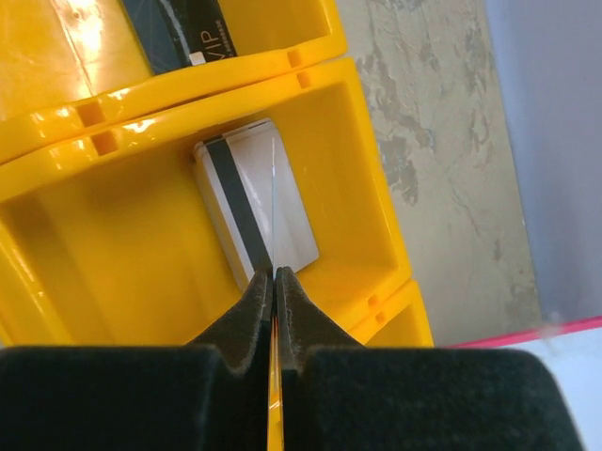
**From the camera's point of view, how much farther is point [309, 219] than the black card at [178, 33]? In cm, please. Digits only.**
4

**Could you estimate how far the yellow-orange tray at [154, 89] is from the camera? In cm, please. Digits only.**
14

**Point [562, 236] vs the white card at [286, 211]: how much deeper into the scene is the first? In cm, please. Digits only.**
24

**How much is the distance from the black card at [178, 33] to the white card at [286, 211]? In cm, please. Digits only.**
11

**Taking depth into account, what's the distance between the yellow-orange tray at [154, 89] and the thin card at [274, 235]? In cm, please. Digits only.**
12

**dist point [84, 246] to point [600, 54]? In cm, please. Digits only.**
48

